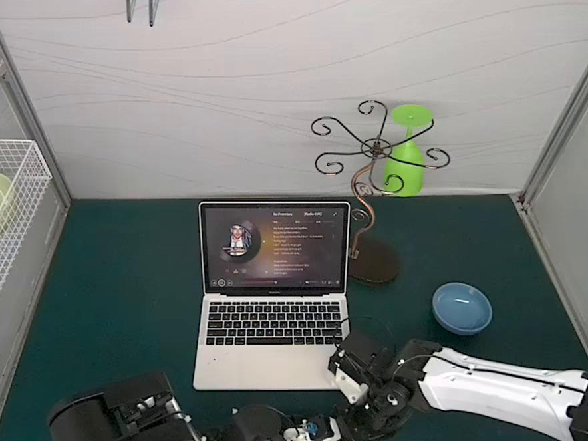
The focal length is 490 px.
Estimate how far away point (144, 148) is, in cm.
115.1
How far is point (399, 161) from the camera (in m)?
0.861
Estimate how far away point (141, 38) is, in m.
0.953
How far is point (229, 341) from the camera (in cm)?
97.1
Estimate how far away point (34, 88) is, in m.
1.022
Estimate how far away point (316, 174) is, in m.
0.832
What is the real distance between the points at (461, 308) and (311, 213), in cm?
37.9
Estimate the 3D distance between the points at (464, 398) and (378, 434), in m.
0.226
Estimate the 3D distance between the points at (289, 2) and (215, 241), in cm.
47.7
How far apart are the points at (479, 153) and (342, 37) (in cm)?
45.9
